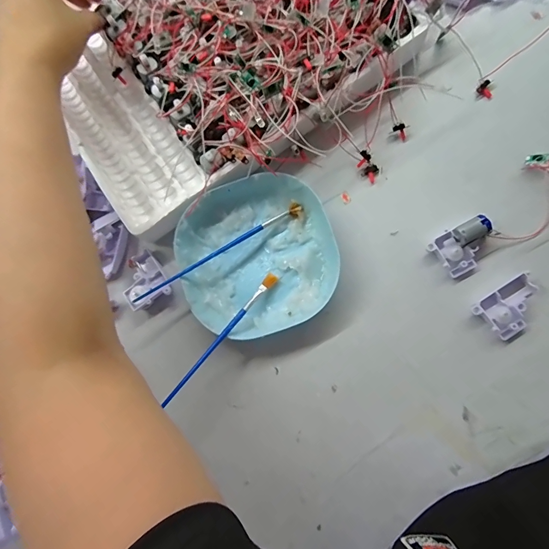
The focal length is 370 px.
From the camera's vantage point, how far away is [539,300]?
0.966ft

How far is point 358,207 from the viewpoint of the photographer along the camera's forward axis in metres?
0.330

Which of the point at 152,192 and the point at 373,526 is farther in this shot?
the point at 152,192

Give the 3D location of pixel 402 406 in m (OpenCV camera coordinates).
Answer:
(0.103, 0.106, 0.294)

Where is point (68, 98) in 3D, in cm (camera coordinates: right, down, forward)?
(-21.0, -18.0, 37.4)

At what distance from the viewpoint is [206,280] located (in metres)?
0.326

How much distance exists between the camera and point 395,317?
307mm

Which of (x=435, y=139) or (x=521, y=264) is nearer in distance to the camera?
(x=521, y=264)

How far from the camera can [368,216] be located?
0.327 m

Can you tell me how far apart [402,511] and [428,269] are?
0.624 feet

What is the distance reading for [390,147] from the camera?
0.333 metres

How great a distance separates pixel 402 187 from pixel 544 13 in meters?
0.208

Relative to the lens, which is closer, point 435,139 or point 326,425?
point 326,425

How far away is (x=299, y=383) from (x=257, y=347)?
0.047m

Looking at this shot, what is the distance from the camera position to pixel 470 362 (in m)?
0.292

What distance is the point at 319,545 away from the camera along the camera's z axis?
0.929ft

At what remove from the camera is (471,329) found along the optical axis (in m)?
0.296

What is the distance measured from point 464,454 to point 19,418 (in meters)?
0.296

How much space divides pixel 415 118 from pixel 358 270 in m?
0.149

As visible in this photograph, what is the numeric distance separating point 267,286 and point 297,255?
0.126ft

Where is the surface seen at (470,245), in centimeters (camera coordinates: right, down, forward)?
(16.0, -2.4, 29.8)
